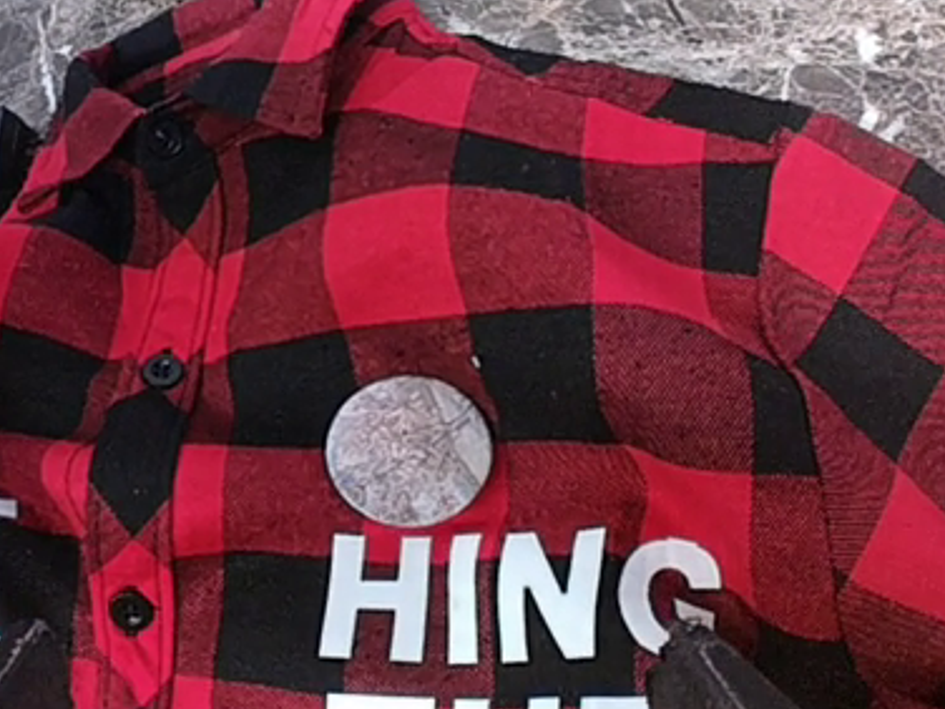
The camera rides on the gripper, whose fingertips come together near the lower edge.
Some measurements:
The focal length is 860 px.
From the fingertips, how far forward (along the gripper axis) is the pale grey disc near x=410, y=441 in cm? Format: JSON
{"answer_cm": 11.6}
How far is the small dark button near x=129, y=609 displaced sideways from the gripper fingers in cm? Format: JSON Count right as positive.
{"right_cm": -6.6}
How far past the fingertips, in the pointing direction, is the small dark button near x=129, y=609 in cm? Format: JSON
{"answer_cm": 9.3}
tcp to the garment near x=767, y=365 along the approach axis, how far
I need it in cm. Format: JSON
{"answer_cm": 9.2}
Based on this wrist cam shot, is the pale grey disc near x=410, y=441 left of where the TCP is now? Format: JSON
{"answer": false}
